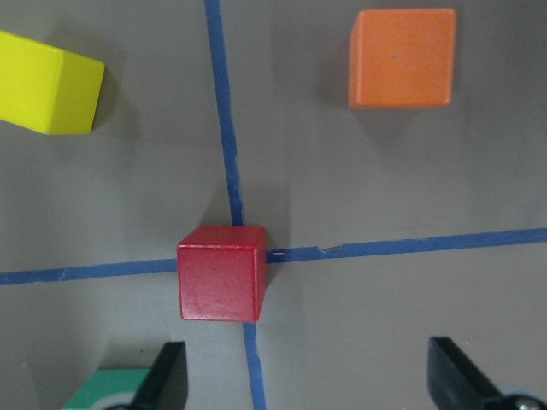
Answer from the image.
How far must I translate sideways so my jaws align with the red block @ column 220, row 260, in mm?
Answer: 44 millimetres left
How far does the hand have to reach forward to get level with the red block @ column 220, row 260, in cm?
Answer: 7.2 centimetres
